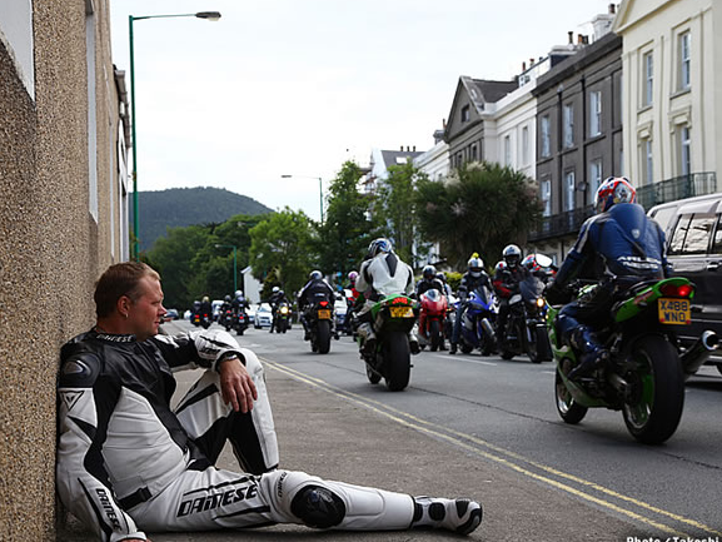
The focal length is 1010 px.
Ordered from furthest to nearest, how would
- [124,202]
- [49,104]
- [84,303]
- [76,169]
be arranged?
[124,202]
[84,303]
[76,169]
[49,104]

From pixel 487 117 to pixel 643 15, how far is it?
21.4 metres

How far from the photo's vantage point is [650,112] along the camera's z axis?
3977cm

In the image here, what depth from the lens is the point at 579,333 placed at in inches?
310

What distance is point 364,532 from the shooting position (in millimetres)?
4262

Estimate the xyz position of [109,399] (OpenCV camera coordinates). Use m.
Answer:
(-1.00, 0.51, 4.01)

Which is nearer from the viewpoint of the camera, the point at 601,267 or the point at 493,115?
the point at 601,267

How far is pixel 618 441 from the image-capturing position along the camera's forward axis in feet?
25.3

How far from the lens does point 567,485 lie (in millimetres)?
5960

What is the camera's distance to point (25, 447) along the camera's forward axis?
9.64 feet

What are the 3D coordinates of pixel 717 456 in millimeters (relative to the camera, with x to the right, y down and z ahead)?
(2487, 1291, 6965)

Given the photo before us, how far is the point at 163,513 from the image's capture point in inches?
161

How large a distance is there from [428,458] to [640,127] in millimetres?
36164

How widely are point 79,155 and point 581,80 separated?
44.6 meters

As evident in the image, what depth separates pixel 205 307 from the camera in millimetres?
50727

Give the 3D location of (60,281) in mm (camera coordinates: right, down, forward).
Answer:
(-1223, 41, 4127)

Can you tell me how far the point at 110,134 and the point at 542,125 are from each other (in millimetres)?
41174

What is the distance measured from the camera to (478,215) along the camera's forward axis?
47.3 metres

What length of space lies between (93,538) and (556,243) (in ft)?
160

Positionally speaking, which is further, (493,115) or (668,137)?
(493,115)

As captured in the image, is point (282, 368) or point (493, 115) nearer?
point (282, 368)

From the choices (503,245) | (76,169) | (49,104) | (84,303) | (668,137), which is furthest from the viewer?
(503,245)

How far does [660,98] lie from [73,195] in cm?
3676
